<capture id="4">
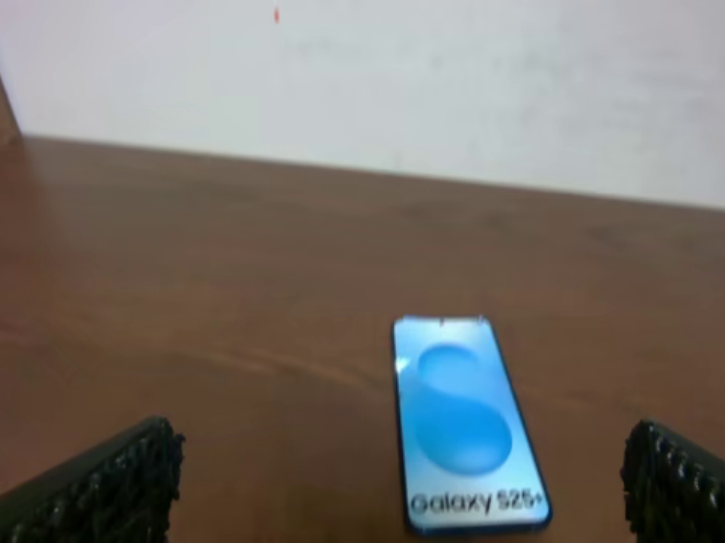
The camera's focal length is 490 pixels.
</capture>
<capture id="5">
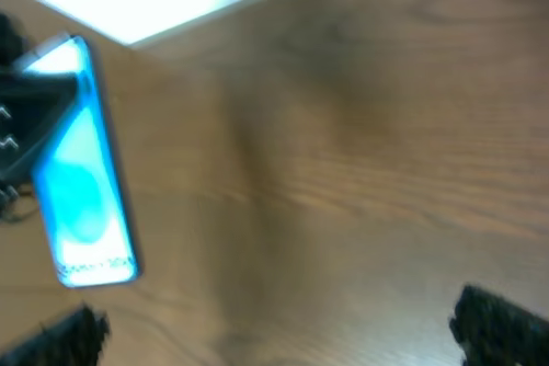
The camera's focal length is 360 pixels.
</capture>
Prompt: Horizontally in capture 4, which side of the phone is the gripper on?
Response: left

